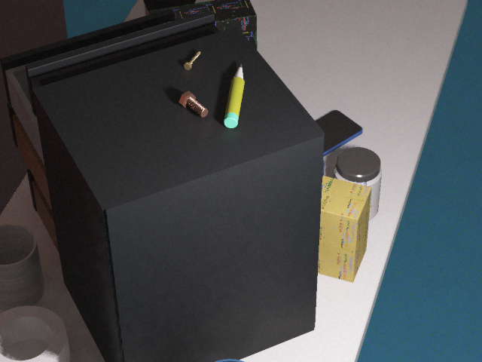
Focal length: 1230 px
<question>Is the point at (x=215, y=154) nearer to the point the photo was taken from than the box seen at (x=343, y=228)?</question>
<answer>Yes</answer>
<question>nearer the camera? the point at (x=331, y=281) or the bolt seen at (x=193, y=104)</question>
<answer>bolt seen at (x=193, y=104)</answer>
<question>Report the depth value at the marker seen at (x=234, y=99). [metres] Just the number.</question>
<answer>1.49</answer>
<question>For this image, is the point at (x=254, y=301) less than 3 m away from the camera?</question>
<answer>Yes</answer>
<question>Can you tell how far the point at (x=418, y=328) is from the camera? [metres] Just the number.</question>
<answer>2.70</answer>
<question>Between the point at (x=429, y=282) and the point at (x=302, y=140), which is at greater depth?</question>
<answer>point at (x=429, y=282)</answer>
